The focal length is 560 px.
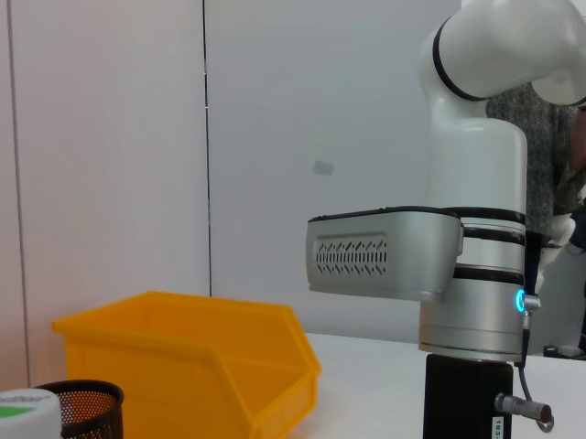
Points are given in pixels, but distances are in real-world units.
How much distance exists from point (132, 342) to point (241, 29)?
599mm

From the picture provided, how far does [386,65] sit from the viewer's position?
0.85m

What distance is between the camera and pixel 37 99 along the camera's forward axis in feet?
1.92

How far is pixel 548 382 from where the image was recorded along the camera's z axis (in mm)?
670

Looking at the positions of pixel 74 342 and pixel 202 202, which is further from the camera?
pixel 202 202

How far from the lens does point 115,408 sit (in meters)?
0.38

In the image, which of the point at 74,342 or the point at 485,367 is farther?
the point at 74,342

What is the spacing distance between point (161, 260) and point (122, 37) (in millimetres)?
308

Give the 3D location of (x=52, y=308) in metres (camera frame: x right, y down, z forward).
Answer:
(-0.254, 0.094, 0.611)

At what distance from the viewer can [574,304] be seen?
200.5 centimetres

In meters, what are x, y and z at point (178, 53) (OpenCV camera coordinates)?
(-0.165, -0.256, 0.851)

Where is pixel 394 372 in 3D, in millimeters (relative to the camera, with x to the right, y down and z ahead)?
(135, 191, 707)

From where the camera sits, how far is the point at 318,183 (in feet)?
2.92

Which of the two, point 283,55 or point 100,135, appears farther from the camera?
point 283,55

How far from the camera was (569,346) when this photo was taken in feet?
6.64

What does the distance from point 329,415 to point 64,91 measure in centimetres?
45.6

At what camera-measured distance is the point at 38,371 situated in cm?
59.4

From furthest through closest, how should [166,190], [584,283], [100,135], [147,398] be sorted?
[584,283], [166,190], [100,135], [147,398]

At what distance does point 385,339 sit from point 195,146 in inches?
17.02

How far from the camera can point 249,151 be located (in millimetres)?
921

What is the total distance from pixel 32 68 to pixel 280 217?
0.45 metres

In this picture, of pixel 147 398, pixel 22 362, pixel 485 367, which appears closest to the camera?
pixel 485 367

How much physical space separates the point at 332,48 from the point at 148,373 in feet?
1.93
